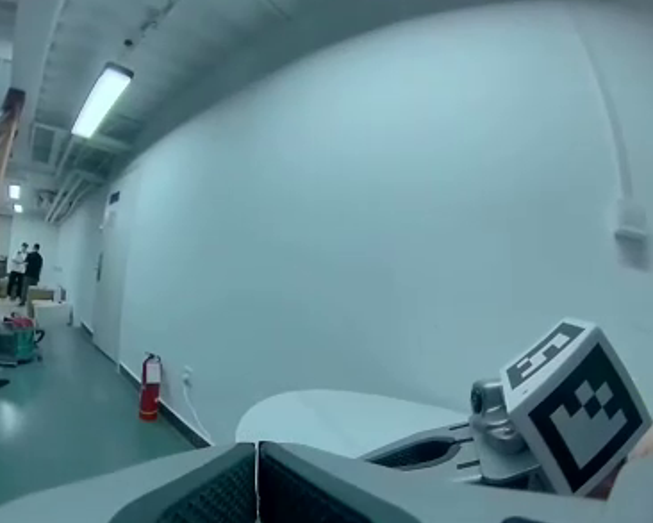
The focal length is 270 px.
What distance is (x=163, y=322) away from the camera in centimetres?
160.1

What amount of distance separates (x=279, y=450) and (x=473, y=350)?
32.35 inches

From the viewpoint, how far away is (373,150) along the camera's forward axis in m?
1.03

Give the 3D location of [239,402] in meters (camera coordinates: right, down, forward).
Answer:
(-0.395, 0.679, 1.138)

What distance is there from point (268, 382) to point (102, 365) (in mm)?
2288

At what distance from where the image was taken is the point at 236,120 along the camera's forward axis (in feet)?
4.96

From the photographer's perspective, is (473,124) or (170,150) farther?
(170,150)

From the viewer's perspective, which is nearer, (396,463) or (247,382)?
(396,463)

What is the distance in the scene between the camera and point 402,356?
846 mm

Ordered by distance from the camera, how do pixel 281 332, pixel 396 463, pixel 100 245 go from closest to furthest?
pixel 396 463 < pixel 281 332 < pixel 100 245

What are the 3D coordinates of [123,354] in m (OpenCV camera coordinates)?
(-1.832, 0.820, 1.918)

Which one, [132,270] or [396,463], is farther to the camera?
[132,270]

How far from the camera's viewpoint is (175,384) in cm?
142.7

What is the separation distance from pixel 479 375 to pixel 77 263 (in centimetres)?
530.0

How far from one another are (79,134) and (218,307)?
2431mm

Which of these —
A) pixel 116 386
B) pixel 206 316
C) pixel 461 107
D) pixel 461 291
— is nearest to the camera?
pixel 461 291

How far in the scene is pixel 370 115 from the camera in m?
1.06

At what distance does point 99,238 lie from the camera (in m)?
2.77

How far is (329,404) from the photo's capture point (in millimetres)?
629

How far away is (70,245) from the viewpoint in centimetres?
333.8

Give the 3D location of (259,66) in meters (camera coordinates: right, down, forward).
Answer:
(-0.338, -1.204, 1.490)

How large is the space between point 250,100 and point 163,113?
4.475 ft

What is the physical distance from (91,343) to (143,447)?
7.931 feet
